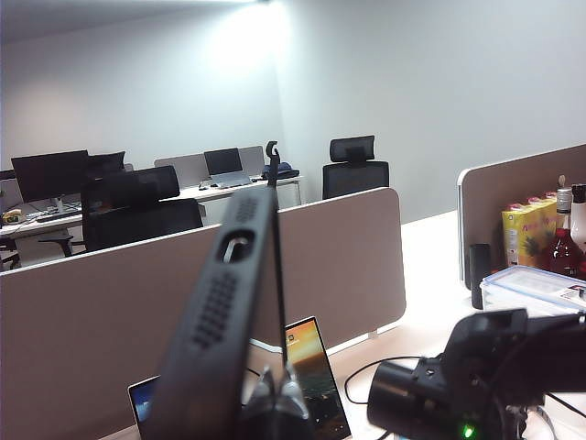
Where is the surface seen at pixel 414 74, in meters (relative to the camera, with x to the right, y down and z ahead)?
(0.821, -1.056, 3.014)

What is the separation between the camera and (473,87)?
2583 mm

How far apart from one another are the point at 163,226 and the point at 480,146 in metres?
1.961

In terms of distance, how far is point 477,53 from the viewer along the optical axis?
2.517 meters

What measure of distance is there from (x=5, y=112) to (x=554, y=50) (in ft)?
16.115

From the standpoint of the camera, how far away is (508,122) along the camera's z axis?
2425mm

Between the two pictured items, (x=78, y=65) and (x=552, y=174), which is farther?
(x=78, y=65)

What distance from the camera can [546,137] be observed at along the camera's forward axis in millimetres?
2248

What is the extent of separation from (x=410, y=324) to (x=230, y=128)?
443.6cm

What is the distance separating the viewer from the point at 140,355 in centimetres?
72.7

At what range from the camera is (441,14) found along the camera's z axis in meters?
2.692

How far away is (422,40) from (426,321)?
243.5 cm

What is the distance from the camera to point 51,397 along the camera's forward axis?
672 mm

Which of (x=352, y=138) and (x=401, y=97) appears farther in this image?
(x=401, y=97)

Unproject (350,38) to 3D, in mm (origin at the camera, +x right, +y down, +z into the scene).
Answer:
(427, -1577, 3599)

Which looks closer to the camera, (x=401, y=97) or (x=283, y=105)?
(x=401, y=97)

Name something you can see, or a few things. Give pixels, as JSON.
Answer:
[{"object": "black phone", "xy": [221, 313]}]

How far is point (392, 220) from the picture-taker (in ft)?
3.103
